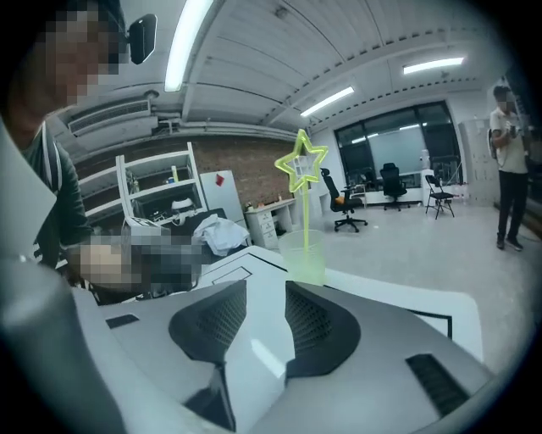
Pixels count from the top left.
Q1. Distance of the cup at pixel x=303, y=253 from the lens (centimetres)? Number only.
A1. 18.5

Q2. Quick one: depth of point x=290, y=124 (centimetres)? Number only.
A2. 337.5

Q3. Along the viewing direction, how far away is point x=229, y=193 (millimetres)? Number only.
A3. 2039

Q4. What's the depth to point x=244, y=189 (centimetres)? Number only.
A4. 289.8

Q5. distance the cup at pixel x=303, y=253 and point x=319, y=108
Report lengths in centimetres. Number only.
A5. 416.1

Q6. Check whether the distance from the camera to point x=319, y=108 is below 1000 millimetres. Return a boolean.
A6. False

